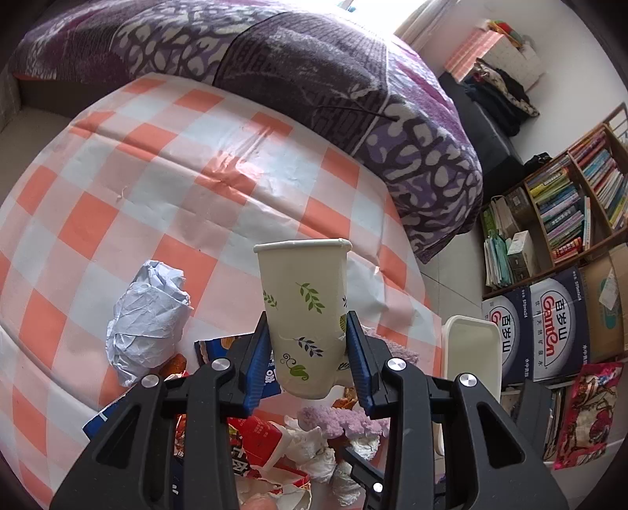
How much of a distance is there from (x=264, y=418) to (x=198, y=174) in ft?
0.762

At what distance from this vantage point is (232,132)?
25.2 centimetres

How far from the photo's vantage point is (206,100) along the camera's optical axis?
0.262m

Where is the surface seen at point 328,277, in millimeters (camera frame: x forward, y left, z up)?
(99, -8, -7)

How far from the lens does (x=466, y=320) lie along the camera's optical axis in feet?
1.049

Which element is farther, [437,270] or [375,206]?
[437,270]

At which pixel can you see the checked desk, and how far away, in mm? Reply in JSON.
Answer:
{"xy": [157, 177], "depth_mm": 193}

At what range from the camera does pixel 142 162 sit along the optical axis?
7.45 inches

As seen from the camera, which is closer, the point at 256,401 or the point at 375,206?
the point at 256,401

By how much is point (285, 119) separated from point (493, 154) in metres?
1.077

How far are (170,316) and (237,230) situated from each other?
0.106m

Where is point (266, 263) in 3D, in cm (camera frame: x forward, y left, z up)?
(10.3, 1.8, -0.2)

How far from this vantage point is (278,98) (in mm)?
307

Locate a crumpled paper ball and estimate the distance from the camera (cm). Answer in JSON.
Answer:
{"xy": [147, 318], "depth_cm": 12.6}

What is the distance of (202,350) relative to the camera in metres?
0.164

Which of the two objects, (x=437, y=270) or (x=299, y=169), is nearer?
(x=299, y=169)

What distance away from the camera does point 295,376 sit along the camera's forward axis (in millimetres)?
108

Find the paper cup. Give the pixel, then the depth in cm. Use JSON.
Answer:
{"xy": [304, 314], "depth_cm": 10.1}

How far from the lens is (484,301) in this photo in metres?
0.806

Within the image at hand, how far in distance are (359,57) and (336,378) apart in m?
0.510
